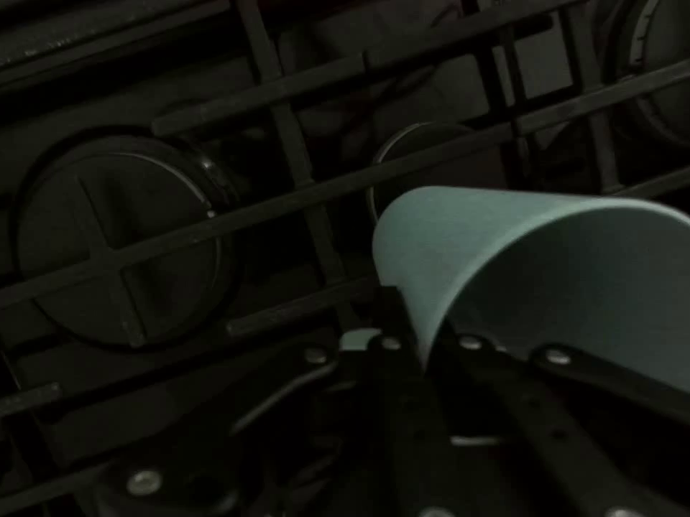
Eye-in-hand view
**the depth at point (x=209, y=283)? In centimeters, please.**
29.4 cm

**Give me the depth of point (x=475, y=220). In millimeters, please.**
156 mm

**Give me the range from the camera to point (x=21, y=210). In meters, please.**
0.272 m

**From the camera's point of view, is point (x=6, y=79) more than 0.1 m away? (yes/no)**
yes

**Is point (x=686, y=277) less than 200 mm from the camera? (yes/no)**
yes

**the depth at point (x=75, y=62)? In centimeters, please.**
26.6 cm

